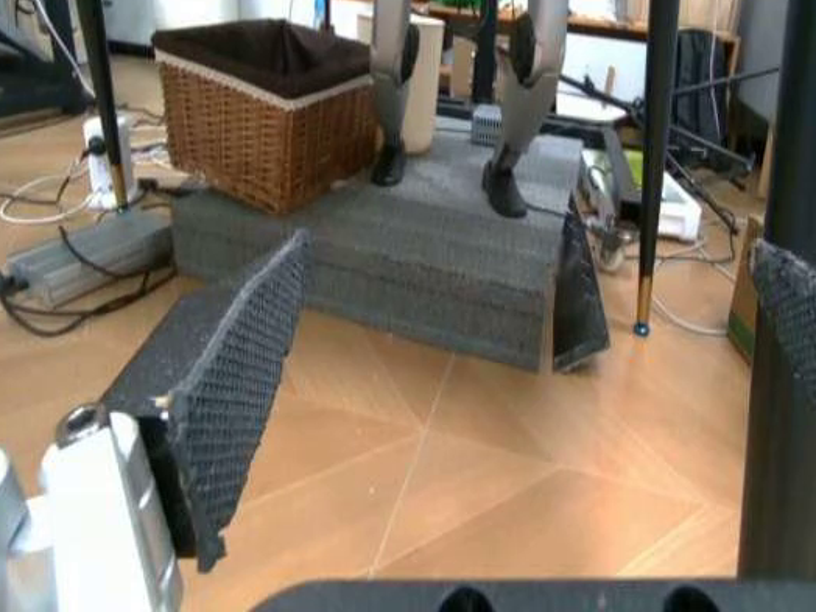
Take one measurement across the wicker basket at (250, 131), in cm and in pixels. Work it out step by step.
Real span ≈ 43.3 cm
Opposite edges: (167, 116), (372, 153)
Span in the image = √((372 - 167)² + (153 - 116)²) = 208 px
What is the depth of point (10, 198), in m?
1.214
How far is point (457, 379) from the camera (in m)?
0.824
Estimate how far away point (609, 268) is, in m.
1.173
